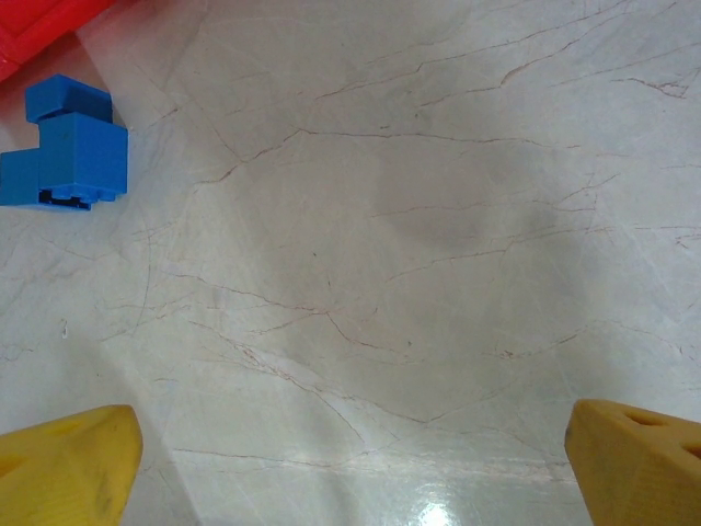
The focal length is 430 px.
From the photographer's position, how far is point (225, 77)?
223 millimetres

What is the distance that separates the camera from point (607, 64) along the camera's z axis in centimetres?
15.0

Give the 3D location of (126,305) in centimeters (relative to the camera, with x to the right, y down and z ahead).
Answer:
(-12.8, 2.4, 25.1)

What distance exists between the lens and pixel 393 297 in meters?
0.182

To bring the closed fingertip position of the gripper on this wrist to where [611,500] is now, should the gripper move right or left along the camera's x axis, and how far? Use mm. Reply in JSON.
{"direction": "right", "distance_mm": 48}

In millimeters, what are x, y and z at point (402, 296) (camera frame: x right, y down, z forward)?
(24, 13, 180)

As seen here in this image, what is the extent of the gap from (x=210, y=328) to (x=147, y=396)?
0.204 ft

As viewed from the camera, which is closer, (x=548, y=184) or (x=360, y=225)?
(x=548, y=184)

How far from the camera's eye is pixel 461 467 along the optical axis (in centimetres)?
16.9

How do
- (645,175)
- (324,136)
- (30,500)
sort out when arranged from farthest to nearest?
(324,136), (645,175), (30,500)

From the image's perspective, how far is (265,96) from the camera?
0.694 ft

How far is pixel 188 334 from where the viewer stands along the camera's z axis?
230 mm

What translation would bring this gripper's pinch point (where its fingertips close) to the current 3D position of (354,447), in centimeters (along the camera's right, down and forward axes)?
(0.2, 4.5, 9.6)

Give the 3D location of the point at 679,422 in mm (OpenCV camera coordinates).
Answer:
(61, 29, 77)

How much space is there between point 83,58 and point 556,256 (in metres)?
0.299

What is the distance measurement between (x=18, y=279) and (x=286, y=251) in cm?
22.2

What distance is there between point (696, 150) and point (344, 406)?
161mm

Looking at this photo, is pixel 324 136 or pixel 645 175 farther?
pixel 324 136

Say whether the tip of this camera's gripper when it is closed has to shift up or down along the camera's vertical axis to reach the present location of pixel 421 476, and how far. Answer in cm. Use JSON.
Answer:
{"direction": "down", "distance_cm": 5.2}

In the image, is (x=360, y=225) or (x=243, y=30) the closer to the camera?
(x=360, y=225)

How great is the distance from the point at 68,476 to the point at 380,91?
171mm

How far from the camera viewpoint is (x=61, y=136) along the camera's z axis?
0.750ft

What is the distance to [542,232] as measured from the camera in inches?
6.23

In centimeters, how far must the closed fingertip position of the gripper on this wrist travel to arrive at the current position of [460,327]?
9.0

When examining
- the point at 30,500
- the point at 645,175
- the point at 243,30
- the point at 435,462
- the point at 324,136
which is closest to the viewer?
the point at 30,500

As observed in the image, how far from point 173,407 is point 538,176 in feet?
0.698

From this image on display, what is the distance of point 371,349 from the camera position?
0.610 ft
